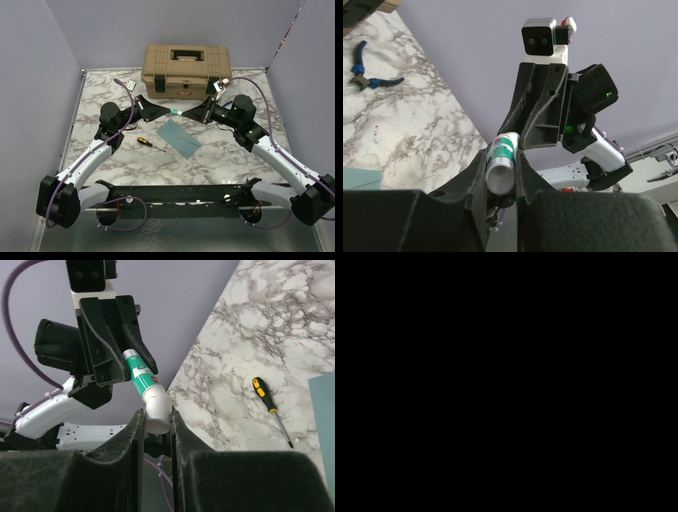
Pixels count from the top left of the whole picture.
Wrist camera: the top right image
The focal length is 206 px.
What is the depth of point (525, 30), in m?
0.263
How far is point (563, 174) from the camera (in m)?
0.569
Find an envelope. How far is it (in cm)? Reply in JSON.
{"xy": [358, 178], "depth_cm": 35.1}
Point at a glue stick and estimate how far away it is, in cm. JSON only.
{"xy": [502, 168], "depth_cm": 10.6}
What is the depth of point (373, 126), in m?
0.425
